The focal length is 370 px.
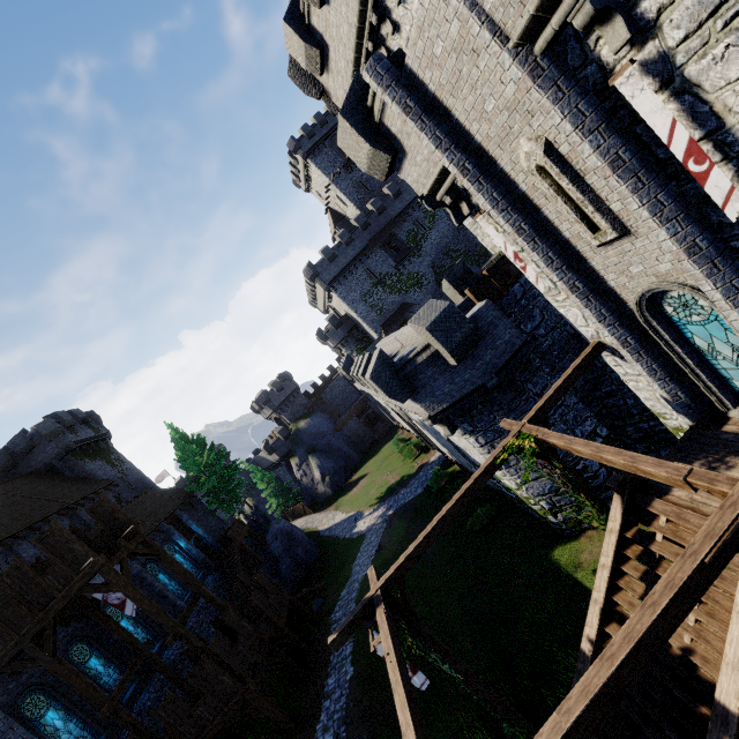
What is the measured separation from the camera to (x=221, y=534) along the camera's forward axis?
121 ft

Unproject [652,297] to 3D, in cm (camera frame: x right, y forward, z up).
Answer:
(649, 846, 165)

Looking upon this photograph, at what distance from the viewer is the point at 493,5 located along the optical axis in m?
5.62

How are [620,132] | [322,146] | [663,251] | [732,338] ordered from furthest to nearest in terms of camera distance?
[322,146] → [732,338] → [663,251] → [620,132]

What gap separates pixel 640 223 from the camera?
7.07 meters

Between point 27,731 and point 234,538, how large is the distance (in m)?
17.2

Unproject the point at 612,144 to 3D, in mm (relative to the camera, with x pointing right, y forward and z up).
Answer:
(3916, 5953, 3618)

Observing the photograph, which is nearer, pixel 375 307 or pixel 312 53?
pixel 312 53

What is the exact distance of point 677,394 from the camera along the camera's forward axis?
9406 mm

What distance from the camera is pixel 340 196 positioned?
180 ft

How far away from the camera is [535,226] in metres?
8.88

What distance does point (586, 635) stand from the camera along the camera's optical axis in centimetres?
938

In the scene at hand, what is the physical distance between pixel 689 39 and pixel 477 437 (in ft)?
43.5

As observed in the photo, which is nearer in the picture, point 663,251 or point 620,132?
point 620,132

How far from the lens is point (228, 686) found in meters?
15.2

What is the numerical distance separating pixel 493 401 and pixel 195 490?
3274 centimetres

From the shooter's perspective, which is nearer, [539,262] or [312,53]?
[539,262]

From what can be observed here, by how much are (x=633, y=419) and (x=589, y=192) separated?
11128mm

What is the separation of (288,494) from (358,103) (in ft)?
168

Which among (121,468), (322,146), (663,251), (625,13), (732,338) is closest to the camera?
(625,13)

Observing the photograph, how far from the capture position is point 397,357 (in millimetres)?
25781

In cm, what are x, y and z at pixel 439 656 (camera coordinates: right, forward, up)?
(190, 1007, -782)

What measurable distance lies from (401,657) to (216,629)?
41.5 ft
